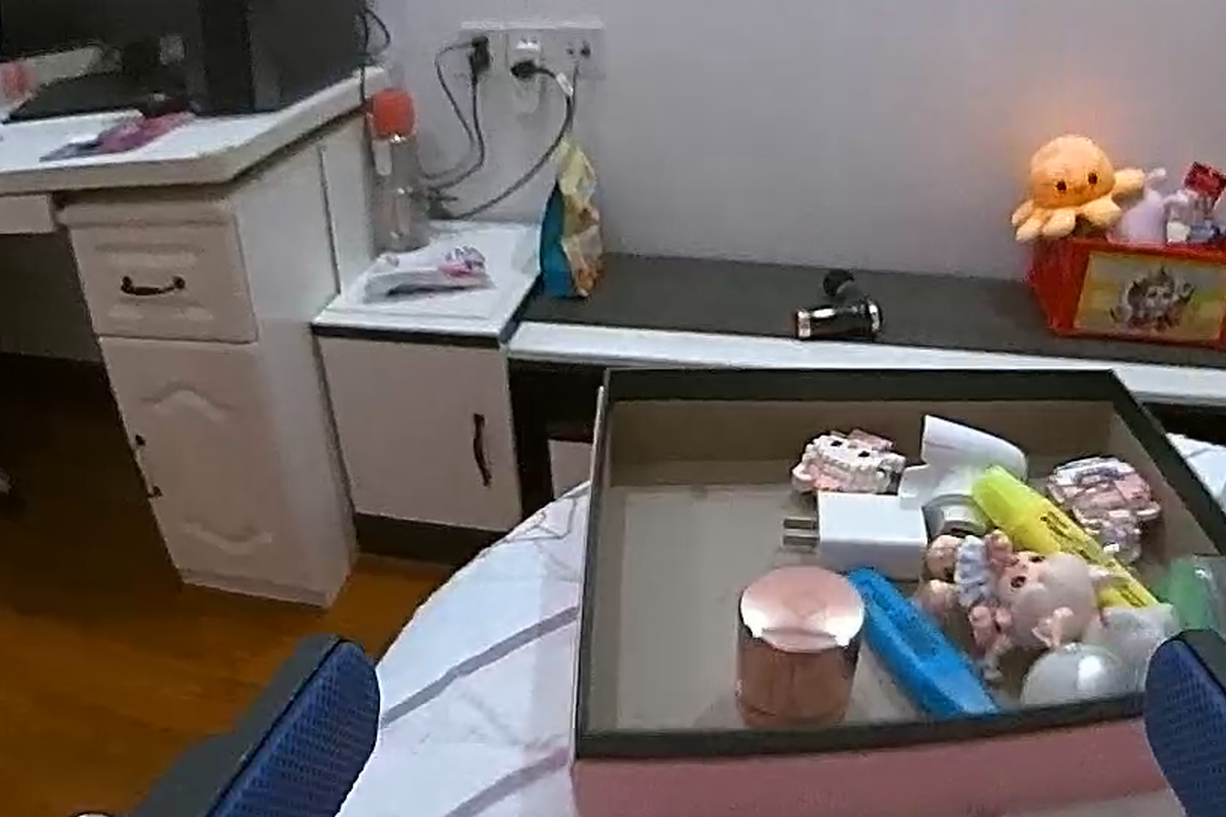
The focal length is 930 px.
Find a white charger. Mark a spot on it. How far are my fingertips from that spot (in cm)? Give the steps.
Where the fingertips would meet: pixel (751, 612), depth ~ 13.1 cm
White charger: pixel (869, 531), depth ~ 40.5 cm
Forward = object depth - fingertip depth = 40.5 - 13.1 = 27.4 cm
Right of the fingertips ~ 5.2 cm
Down from the fingertips ~ 3.6 cm
Straight-line distance = sqrt(forward**2 + right**2 + down**2) = sqrt(27.4**2 + 5.2**2 + 3.6**2) = 28.1 cm
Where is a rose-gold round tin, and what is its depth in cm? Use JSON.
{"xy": [799, 641], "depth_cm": 31.5}
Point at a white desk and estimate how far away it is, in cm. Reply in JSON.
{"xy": [68, 192], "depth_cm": 98.5}
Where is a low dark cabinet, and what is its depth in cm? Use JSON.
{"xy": [898, 318], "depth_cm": 138.2}
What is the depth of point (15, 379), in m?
1.779
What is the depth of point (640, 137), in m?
1.475
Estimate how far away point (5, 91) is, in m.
1.402
